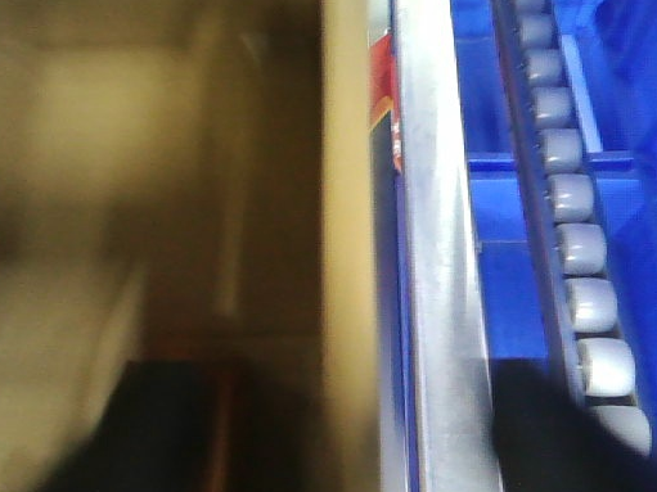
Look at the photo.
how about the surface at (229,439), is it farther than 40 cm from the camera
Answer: No
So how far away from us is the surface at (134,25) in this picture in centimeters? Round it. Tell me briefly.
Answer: Somewhere near 32 cm.
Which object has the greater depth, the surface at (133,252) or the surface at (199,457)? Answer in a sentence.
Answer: It's the surface at (133,252).
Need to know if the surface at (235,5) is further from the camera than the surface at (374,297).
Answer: Yes
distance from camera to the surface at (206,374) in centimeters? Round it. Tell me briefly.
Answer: Estimated at 22 cm.
